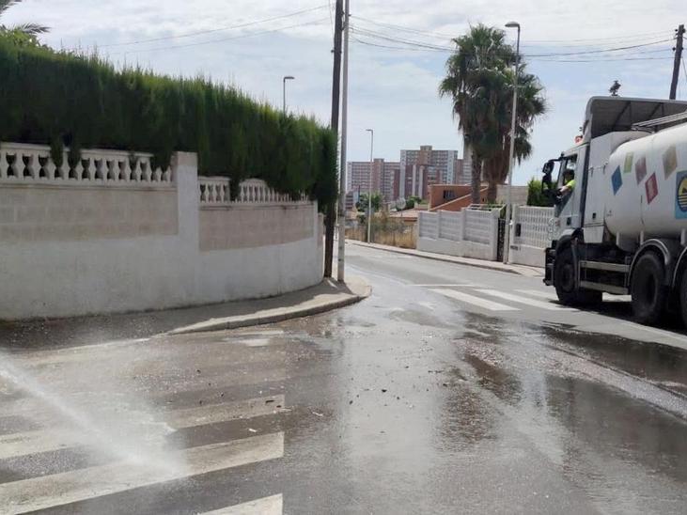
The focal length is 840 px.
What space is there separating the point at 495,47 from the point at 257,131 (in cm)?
2817

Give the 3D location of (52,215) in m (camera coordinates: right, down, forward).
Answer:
(-3.48, -0.50, 10.14)

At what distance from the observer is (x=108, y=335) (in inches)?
379

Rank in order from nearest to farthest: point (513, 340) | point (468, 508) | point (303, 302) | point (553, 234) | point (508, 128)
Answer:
point (468, 508)
point (513, 340)
point (303, 302)
point (553, 234)
point (508, 128)

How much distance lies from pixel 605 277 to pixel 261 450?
9608mm

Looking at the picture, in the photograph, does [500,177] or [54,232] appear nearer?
[54,232]

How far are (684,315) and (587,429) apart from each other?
227 inches

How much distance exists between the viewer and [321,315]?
12782mm

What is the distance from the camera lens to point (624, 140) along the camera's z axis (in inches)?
531

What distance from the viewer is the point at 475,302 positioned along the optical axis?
1496 cm

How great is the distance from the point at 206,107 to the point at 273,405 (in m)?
6.43

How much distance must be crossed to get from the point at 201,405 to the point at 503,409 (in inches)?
91.7

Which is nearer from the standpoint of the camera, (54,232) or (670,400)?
(670,400)

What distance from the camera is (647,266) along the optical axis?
12002 mm

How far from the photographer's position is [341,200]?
17770 mm

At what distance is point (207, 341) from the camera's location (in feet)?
31.6

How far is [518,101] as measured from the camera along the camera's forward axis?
38973mm

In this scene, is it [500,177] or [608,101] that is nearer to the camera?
[608,101]

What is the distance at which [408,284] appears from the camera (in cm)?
1922

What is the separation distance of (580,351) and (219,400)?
177 inches

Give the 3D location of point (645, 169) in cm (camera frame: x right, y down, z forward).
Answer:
(442, -129, 1224)

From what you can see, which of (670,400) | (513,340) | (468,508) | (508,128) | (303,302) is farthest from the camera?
(508,128)

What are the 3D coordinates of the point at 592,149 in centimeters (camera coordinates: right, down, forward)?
(430, -186, 1443)
